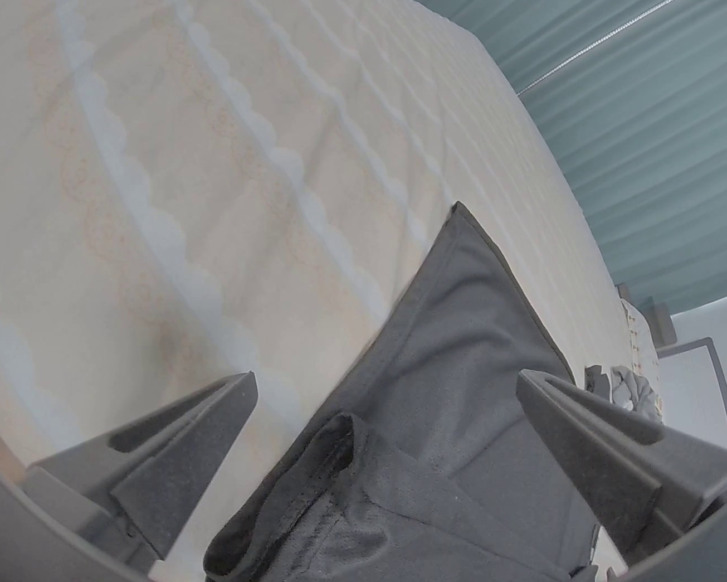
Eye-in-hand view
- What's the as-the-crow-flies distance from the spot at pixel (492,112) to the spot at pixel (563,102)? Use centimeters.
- 103.0 cm
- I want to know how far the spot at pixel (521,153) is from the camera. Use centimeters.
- 54.4 cm
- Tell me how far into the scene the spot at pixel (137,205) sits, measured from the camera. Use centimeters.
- 10.2 cm
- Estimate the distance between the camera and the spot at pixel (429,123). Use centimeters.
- 28.3 cm
